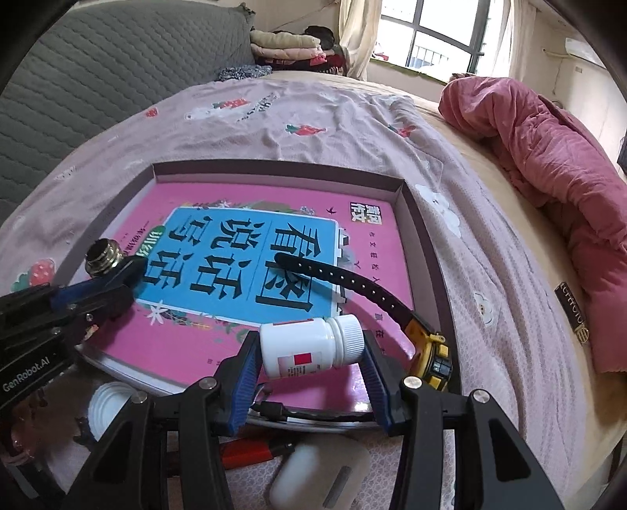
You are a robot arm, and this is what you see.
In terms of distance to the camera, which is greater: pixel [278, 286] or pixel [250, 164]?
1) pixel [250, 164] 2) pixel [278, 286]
1
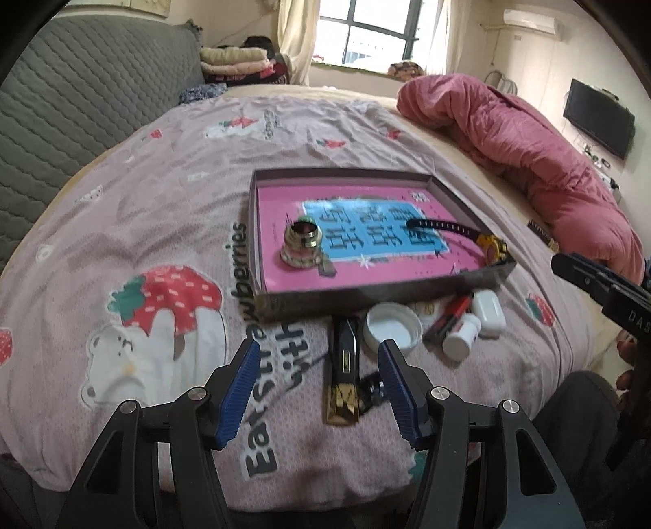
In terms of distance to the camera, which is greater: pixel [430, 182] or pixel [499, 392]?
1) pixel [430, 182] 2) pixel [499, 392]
1
